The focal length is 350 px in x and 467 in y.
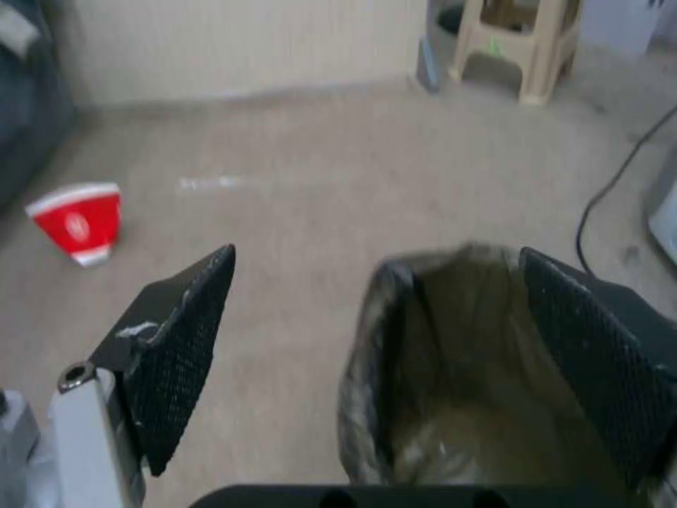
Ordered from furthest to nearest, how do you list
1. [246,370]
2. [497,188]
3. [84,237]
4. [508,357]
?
[497,188] → [84,237] → [246,370] → [508,357]

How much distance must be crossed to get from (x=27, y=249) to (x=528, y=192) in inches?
43.36

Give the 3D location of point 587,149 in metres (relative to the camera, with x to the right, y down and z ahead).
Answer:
(0.688, -0.223, 0.956)

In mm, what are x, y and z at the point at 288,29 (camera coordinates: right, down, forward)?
(-165, -549, 1110)

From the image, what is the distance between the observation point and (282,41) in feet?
3.682

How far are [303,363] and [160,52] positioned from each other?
94.1 cm

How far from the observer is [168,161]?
3.012 feet

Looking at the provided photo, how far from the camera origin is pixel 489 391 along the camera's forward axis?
38.9 cm

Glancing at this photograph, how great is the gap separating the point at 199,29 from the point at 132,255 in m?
0.639

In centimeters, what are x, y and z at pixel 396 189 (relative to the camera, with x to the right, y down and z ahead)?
(13.9, -12.3, 84.0)

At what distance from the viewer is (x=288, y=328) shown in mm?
583

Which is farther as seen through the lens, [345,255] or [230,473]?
[345,255]

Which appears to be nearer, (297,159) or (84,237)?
(84,237)

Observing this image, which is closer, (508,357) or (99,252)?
(508,357)

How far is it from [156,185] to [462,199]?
29.13 inches

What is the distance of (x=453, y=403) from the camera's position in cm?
41.0

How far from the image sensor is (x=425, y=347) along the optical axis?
1.206ft

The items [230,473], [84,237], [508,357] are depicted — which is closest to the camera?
[508,357]

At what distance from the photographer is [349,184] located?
0.854 meters

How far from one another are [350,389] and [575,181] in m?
0.874

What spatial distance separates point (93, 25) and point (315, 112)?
0.669m

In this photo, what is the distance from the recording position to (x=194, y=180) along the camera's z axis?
860 millimetres

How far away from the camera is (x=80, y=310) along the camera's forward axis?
603 millimetres
